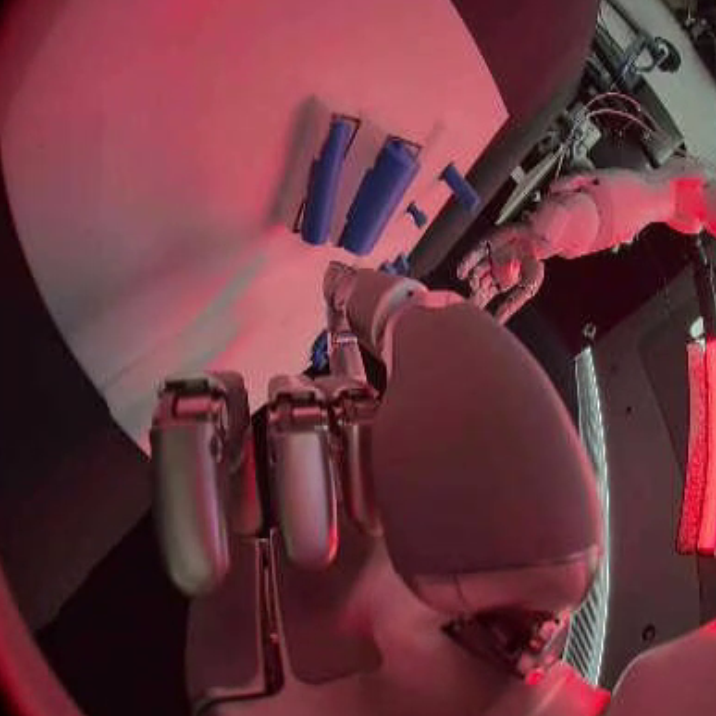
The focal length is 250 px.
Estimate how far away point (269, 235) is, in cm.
12.5
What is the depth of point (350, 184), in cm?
12.7
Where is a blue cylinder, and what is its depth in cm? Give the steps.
Location: (383, 185)
Opposite edges: (348, 248), (406, 145)
Span in pixels = √((406 − 348)² + (248 − 145)²) = 118 px
Actual span ≈ 6.1 cm
Distance = focal length × actual span ÷ span in pixels = 250 × 6.1 ÷ 118 = 12.9 cm
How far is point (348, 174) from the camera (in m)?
0.121
